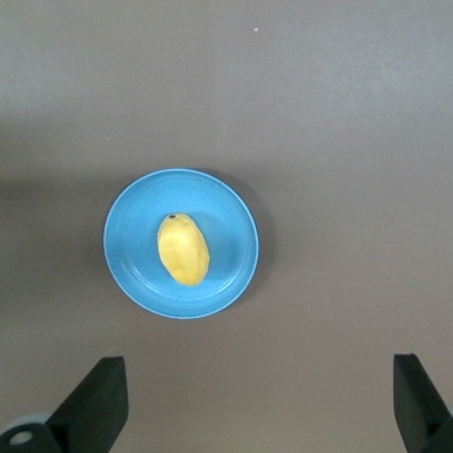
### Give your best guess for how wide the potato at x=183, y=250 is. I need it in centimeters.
It measures about 5.7 cm.

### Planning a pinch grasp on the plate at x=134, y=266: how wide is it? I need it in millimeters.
Close to 199 mm.

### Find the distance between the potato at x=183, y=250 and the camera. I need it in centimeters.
Around 52.7 cm.

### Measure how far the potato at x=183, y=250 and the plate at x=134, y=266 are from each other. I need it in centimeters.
10.8 cm or so.

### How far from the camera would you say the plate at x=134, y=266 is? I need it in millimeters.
It's 593 mm away.

